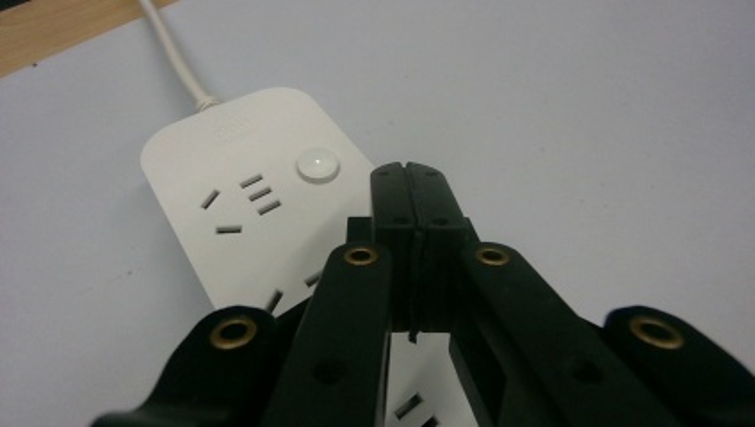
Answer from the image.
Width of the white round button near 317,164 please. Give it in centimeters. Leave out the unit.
1.4
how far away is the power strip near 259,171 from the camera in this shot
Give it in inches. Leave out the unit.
5.3
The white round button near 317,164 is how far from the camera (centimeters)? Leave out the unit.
13.5
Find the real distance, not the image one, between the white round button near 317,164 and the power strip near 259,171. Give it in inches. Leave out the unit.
0.8
